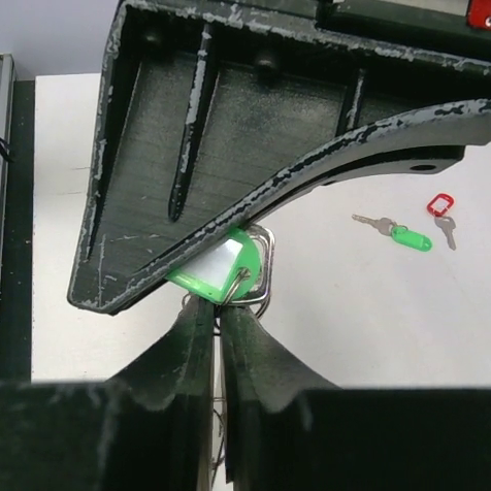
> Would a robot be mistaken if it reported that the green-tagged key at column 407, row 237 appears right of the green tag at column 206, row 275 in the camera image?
No.
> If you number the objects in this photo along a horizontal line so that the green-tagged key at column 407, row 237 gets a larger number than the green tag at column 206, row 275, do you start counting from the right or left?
Left.
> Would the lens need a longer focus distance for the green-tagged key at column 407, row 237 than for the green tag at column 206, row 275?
Yes.
